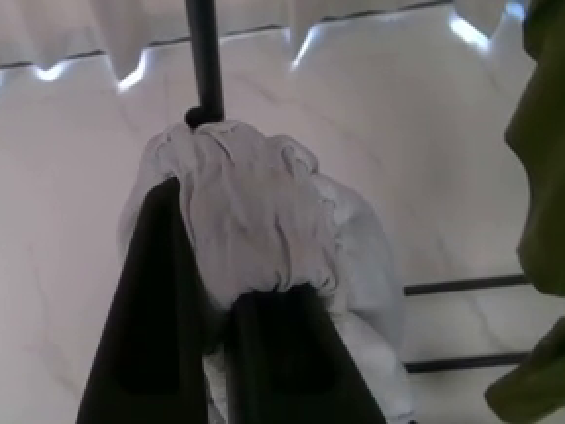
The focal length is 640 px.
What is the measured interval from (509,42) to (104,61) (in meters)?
0.908

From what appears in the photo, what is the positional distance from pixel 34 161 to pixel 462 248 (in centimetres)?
91.6

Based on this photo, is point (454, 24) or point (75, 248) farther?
point (454, 24)

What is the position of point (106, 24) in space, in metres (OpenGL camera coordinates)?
(-0.385, 0.415, -1.361)

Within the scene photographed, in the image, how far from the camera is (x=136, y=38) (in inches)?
57.09

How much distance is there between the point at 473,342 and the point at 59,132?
37.85 inches

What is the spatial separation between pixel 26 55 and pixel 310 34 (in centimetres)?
68.2

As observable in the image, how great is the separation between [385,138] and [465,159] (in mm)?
161

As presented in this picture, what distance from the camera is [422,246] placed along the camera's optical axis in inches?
51.77

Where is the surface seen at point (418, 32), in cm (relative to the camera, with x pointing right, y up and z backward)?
(29.7, 40.6, -153.8)

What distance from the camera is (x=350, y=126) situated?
1.433m

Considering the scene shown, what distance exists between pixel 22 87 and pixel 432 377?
3.621 feet

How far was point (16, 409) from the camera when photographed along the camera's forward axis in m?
1.143

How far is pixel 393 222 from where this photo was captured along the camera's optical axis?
1.333m

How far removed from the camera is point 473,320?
124.9cm

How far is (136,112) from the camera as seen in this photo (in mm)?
1444

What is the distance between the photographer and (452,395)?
1191 millimetres

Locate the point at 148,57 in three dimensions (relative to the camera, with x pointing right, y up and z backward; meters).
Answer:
(-0.323, 0.371, -1.505)

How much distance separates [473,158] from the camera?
140.2 centimetres
